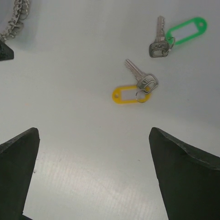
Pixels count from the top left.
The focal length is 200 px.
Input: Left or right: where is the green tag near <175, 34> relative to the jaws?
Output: I'd say right.
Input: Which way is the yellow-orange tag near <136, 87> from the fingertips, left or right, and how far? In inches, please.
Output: Roughly 2.1 in right.
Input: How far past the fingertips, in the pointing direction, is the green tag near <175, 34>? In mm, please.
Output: Roughly 139 mm ahead of the tips.
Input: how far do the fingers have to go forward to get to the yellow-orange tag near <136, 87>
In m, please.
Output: 0.099 m more.
